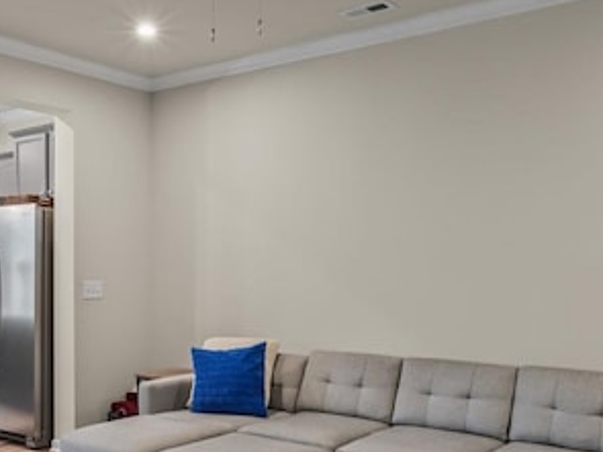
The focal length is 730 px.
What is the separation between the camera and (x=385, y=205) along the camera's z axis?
4700 millimetres

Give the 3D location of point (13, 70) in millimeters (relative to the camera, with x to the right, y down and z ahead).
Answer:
(-1945, -1039, 4882)

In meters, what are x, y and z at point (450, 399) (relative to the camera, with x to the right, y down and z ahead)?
(0.83, 0.98, 4.05)

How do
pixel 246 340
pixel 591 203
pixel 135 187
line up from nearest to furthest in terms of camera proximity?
pixel 591 203, pixel 246 340, pixel 135 187

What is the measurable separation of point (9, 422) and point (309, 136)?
10.5ft

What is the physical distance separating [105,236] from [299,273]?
5.10ft

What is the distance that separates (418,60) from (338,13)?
23.0 inches

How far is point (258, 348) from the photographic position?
14.7 feet

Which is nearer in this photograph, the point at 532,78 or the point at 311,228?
the point at 532,78

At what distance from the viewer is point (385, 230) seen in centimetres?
469

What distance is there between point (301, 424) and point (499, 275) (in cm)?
143

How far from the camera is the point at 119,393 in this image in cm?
550

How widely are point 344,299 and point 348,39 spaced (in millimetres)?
1707

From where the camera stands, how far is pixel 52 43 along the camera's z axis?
491 centimetres

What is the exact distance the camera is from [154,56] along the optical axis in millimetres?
5243

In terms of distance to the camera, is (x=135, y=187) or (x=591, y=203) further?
(x=135, y=187)

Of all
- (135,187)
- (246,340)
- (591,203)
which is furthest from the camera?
(135,187)

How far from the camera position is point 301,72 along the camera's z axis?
513 centimetres

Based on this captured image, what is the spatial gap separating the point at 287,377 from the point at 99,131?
7.76ft

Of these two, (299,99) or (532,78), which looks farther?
(299,99)

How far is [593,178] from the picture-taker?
3.99 metres

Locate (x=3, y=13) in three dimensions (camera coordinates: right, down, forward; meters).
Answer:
(-1.78, -1.25, 4.32)

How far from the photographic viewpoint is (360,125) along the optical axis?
484 centimetres
